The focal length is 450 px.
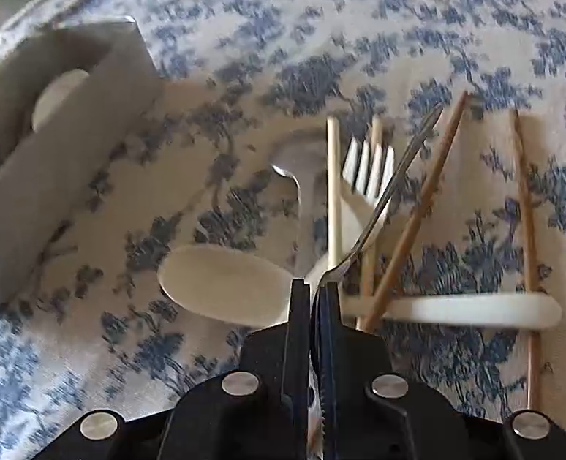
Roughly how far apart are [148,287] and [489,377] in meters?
0.150

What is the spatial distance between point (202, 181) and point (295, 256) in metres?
0.073

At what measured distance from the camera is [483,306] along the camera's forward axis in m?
0.148

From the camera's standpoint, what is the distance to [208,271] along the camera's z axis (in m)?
0.183

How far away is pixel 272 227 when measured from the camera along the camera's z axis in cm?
20.9

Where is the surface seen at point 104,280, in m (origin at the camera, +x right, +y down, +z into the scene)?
(-0.088, 0.026, 0.210)

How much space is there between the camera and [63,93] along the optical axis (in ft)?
0.933

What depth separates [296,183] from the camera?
8.77 inches

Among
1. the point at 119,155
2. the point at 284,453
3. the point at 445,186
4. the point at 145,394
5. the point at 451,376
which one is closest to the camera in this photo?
the point at 284,453

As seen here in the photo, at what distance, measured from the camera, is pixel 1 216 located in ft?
0.650

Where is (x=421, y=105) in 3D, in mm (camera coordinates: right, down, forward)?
(78, -69, 238)

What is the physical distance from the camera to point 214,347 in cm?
17.8

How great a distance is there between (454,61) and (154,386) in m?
0.250

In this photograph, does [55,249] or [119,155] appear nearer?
[55,249]

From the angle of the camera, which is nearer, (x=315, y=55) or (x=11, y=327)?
(x=11, y=327)

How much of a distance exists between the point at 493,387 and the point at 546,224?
8.0 cm

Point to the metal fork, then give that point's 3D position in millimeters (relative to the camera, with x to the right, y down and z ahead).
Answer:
(390, 189), at (49, -18, 201)

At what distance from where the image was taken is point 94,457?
64mm
